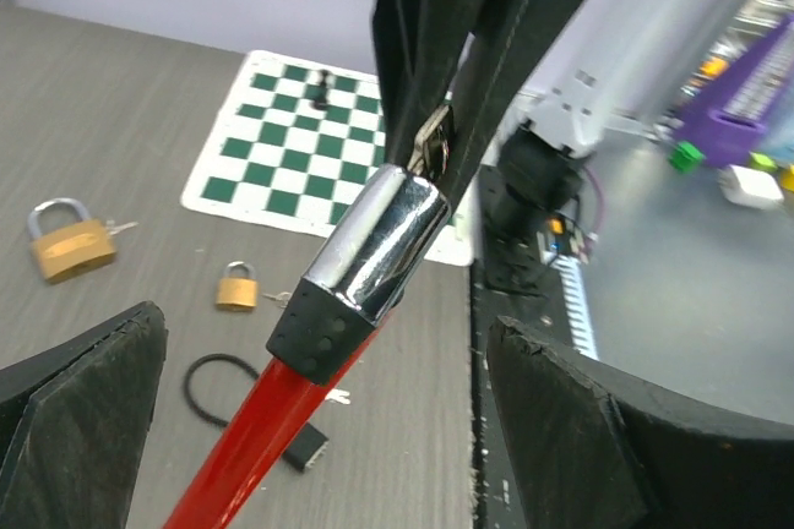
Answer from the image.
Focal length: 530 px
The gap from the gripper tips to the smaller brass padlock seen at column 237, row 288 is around 0.387 m.
